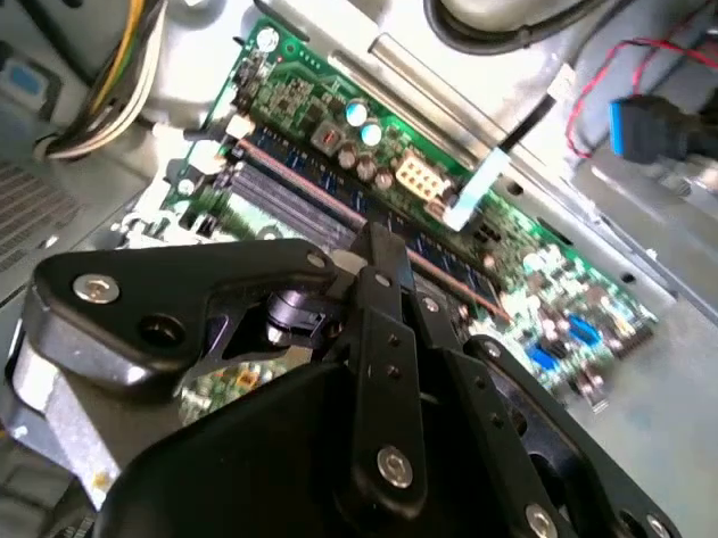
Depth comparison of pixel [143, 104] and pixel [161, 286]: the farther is pixel [143, 104].
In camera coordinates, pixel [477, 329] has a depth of 8.7 in.
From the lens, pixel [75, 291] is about 2.6 in away.
